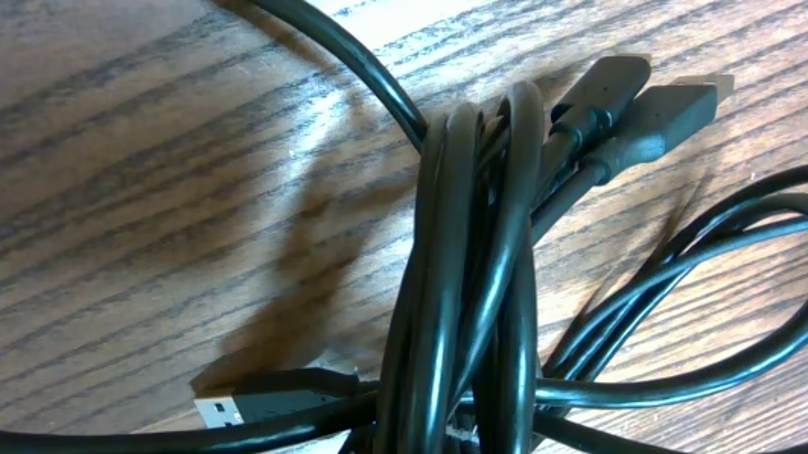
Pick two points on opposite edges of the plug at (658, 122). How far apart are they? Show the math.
True size ≈ 1.3 cm
Endpoints: (639, 96), (676, 147)
Apparent size = sqrt((676 - 639)^2 + (147 - 96)^2) = 63 px
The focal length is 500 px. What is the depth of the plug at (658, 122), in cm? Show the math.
Distance = focal length * true size / apparent size = 500 * 1.3 / 63 = 10.3 cm
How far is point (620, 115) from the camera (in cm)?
9.7
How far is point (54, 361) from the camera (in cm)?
11.0
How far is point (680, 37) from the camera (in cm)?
12.9
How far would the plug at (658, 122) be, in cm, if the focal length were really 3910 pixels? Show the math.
Distance = focal length * true size / apparent size = 3910 * 1.3 / 63 = 80.7 cm
